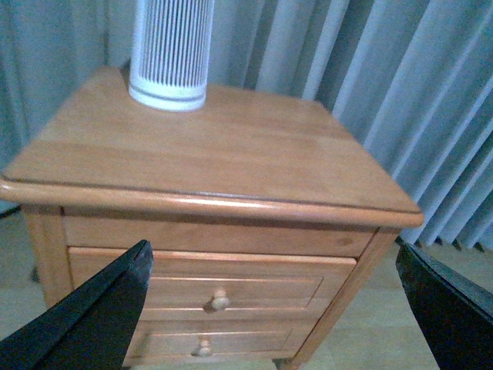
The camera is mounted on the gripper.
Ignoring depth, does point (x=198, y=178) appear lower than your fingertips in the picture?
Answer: no
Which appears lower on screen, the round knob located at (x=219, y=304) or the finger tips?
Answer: the round knob located at (x=219, y=304)
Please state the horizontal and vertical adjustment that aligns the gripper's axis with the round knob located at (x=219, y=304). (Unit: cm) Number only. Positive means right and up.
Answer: [-4.5, -27.7]
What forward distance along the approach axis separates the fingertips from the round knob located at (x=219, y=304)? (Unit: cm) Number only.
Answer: 20.8
